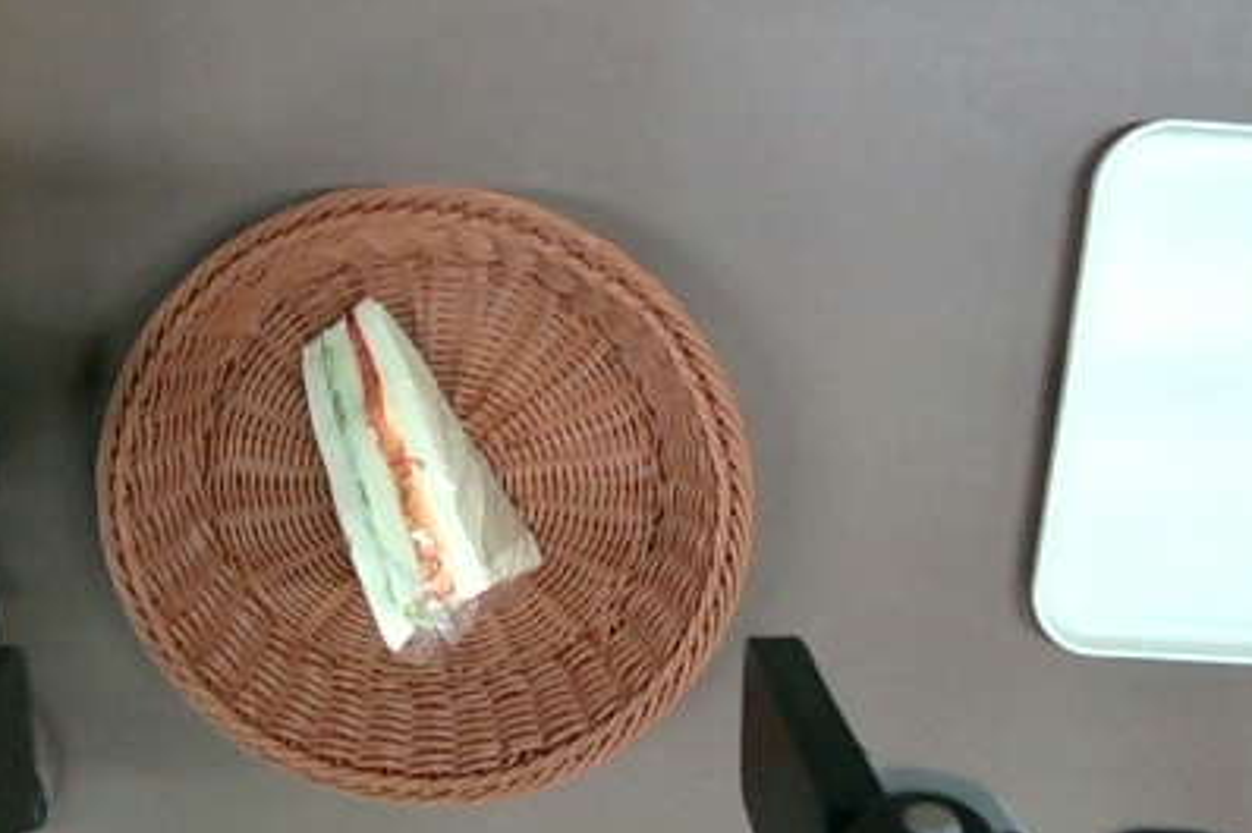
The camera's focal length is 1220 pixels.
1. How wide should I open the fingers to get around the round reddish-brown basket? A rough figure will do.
0.29 m.
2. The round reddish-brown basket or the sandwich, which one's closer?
The sandwich.
